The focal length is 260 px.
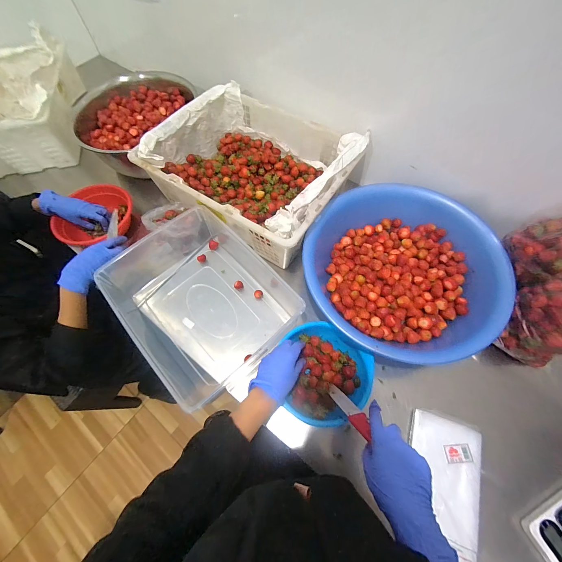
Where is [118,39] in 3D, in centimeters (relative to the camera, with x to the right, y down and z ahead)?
(-72.4, -107.9, 116.3)

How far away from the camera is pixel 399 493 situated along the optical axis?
0.308 meters

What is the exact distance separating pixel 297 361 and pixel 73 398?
2.689 ft

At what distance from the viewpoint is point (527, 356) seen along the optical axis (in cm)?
51.6

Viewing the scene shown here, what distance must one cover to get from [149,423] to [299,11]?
174.5 centimetres

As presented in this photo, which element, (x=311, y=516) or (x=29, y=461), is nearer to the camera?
(x=311, y=516)

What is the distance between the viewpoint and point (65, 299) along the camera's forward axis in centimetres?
55.5

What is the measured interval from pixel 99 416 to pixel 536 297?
161.7cm

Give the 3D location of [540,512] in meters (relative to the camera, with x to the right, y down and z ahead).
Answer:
(0.442, 0.395, 0.443)

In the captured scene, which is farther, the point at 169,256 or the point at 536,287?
the point at 169,256

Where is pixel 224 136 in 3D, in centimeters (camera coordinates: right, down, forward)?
(-18.5, -47.3, 85.1)

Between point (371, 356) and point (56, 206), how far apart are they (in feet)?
2.775

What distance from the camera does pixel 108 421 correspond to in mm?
1205

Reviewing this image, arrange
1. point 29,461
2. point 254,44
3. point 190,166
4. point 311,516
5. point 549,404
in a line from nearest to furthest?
point 311,516
point 549,404
point 190,166
point 254,44
point 29,461

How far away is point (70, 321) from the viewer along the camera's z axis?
0.568 metres

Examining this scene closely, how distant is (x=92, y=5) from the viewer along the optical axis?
107.3 centimetres

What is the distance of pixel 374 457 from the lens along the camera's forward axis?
0.346m

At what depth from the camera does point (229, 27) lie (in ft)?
3.126

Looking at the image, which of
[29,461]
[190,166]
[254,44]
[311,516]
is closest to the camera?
[311,516]

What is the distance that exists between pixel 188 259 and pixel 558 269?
782 millimetres

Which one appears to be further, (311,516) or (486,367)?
(486,367)

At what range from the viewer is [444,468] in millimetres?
476

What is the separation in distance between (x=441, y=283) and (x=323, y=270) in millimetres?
267
